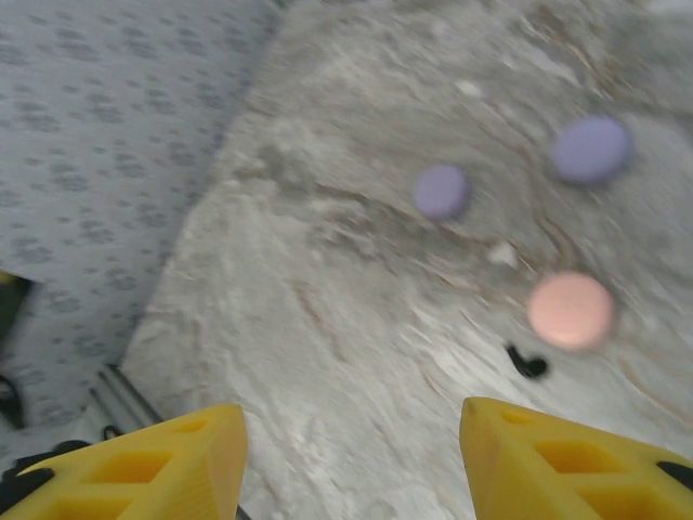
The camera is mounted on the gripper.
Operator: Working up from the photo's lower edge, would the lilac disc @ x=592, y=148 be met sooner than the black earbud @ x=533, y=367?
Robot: no
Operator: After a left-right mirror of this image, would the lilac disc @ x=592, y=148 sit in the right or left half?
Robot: left
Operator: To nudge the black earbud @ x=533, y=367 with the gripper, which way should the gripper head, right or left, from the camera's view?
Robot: right
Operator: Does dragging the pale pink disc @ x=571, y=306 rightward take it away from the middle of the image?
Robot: yes
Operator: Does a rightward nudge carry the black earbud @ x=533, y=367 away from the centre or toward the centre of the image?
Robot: away from the centre
